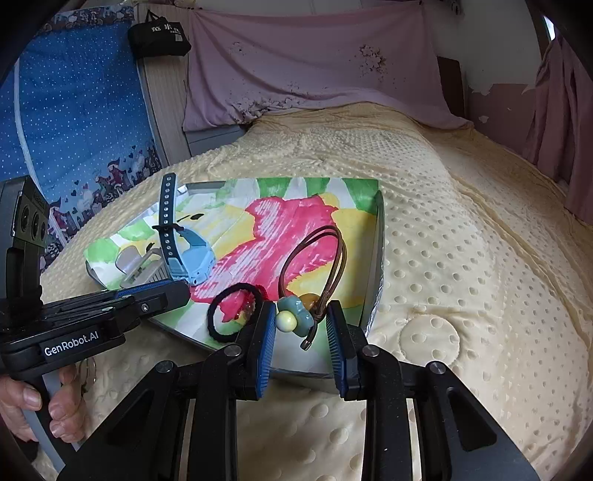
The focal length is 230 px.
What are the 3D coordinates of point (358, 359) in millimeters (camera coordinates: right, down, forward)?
(21, 39, 71)

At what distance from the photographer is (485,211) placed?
1.129ft

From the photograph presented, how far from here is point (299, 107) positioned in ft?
3.448

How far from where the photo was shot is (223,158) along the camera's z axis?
602 mm

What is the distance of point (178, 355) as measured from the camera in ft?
0.474

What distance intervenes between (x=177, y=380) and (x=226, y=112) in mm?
1390

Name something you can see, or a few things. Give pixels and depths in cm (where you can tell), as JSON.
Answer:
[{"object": "blue watch", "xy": [185, 255]}, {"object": "black hair tie", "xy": [229, 314]}, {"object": "green flower bead", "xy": [287, 320], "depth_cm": 10.5}, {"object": "yellow dotted blanket", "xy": [463, 259], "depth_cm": 19.2}, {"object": "blue dotted cloth", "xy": [74, 122]}]

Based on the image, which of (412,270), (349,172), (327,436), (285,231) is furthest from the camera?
(349,172)

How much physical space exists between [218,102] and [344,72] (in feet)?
2.653

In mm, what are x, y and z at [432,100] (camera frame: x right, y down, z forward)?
(846, -941, 1019)

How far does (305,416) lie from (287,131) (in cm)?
92.9

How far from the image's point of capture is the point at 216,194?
0.360 m

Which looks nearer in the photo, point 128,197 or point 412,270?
point 412,270

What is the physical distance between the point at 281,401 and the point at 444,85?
1722 millimetres

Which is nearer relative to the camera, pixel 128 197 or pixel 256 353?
pixel 256 353

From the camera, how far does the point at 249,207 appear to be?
1.054ft

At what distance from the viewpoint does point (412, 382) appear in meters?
0.062

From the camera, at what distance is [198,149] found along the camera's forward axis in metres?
1.294
